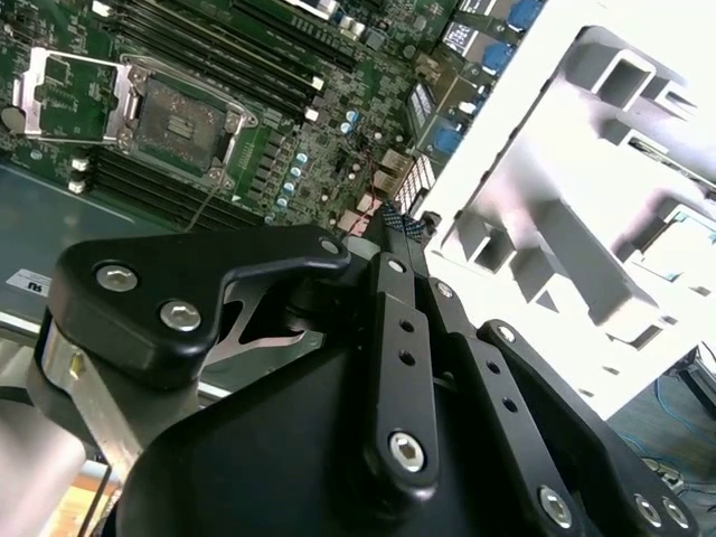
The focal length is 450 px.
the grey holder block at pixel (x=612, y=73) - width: 5.4 cm.
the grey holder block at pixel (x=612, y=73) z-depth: 30.2 cm.
